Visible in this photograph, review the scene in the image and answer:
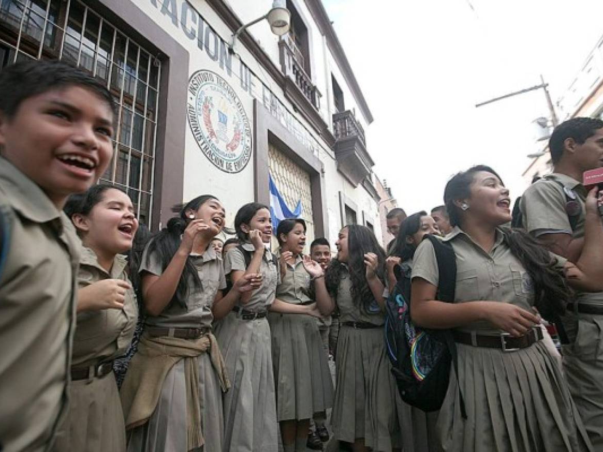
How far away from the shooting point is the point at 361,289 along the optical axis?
2430mm

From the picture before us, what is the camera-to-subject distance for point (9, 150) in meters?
0.75

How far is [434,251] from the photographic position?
164 cm

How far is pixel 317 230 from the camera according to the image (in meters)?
6.73

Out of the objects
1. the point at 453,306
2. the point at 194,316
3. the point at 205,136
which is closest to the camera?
the point at 453,306

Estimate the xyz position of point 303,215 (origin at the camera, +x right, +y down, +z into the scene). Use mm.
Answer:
(40, -210, 6445)

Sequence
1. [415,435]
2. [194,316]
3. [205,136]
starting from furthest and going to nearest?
1. [205,136]
2. [415,435]
3. [194,316]

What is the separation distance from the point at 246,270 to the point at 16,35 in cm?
236

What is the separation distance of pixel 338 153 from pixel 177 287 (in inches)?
281

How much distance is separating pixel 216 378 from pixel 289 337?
885 mm

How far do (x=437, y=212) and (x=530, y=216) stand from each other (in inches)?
67.9

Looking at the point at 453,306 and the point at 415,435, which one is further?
the point at 415,435

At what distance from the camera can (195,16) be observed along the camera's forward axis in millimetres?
3946

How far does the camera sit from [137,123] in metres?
3.18

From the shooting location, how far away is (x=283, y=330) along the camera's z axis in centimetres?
265

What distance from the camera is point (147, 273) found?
173 cm

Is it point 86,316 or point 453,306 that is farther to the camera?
point 453,306

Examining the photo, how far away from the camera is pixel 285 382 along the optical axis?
2.45m

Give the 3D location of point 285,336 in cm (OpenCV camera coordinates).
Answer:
(-13, 90, 262)

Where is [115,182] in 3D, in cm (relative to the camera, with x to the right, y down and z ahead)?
(-162, -37, 281)

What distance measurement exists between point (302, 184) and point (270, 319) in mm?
4275

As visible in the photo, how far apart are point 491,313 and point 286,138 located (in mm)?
4797

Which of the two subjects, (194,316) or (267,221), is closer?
(194,316)
